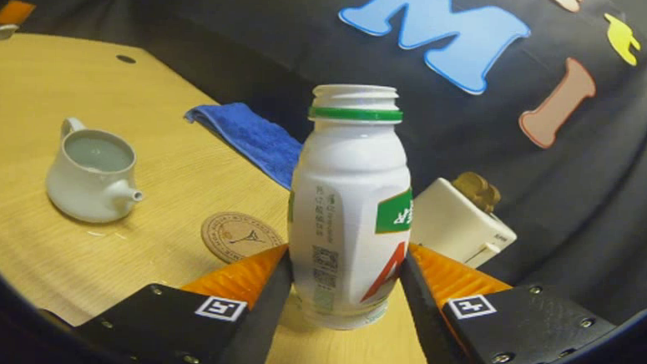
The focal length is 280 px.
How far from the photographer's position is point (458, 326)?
0.06 metres

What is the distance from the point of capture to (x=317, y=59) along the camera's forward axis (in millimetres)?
485

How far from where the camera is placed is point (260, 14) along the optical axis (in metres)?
0.47

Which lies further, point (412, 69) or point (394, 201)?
point (412, 69)

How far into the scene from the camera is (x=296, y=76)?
0.51 m

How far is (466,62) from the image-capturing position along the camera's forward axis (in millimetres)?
435

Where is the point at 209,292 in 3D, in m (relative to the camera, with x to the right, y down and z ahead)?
(-0.045, 0.050, 0.094)

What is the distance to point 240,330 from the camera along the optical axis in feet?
0.23

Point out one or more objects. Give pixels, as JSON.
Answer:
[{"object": "water bottle", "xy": [349, 211]}]

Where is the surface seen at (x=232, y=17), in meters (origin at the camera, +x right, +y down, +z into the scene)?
(-0.207, -0.406, 0.481)

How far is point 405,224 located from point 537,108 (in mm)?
556

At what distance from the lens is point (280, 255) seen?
13.6 centimetres

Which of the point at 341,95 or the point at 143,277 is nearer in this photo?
the point at 341,95

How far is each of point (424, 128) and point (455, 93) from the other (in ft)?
0.34

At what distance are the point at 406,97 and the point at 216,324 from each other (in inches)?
20.19

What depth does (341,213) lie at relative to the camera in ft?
0.34

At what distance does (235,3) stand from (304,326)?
0.67 metres

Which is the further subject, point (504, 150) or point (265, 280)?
point (504, 150)
